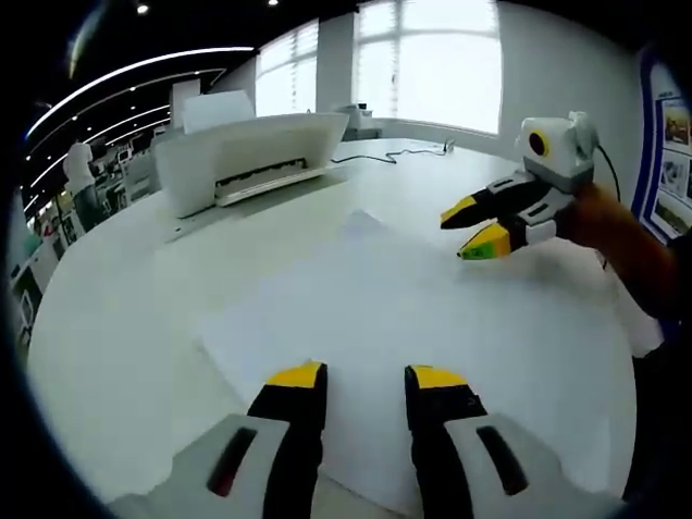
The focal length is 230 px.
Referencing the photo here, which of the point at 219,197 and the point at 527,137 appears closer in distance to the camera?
the point at 527,137

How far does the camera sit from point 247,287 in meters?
0.190

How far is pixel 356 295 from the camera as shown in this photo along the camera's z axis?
7.12 inches

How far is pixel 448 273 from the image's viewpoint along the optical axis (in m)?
0.200

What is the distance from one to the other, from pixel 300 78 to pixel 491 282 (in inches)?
150.07

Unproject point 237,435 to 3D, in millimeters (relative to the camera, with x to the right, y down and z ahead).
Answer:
(-34, 53, 48)

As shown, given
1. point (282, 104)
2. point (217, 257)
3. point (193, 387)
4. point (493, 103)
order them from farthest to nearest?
point (282, 104) → point (493, 103) → point (217, 257) → point (193, 387)

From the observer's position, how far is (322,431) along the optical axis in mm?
93

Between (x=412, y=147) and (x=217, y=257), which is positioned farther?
(x=412, y=147)

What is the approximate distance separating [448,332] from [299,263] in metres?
0.146

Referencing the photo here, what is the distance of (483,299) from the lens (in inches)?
6.59

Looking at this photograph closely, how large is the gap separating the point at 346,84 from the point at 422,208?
2.869m

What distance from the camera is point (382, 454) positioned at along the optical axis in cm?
8.1

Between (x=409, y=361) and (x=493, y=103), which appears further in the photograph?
(x=493, y=103)

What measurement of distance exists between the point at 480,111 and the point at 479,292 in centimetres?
233.0

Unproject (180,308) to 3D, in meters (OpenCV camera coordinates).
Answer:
(-0.152, 0.044, 0.165)

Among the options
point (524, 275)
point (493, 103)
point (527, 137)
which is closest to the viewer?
point (527, 137)

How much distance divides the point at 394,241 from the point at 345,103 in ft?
9.549

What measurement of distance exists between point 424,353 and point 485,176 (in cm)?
68.8

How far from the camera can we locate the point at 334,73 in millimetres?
2266

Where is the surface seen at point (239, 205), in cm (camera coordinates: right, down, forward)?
(-19.0, -9.6, 37.0)

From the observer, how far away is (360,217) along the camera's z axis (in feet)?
1.012

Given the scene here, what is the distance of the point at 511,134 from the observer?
1476 millimetres
